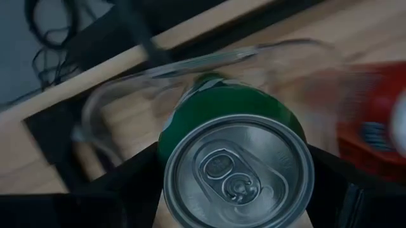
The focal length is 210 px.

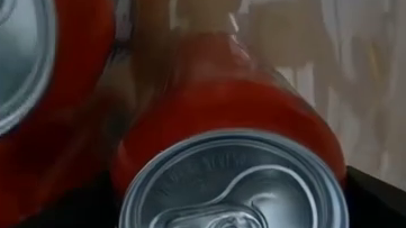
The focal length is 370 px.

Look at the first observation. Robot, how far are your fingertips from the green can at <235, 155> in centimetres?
3.7 centimeters

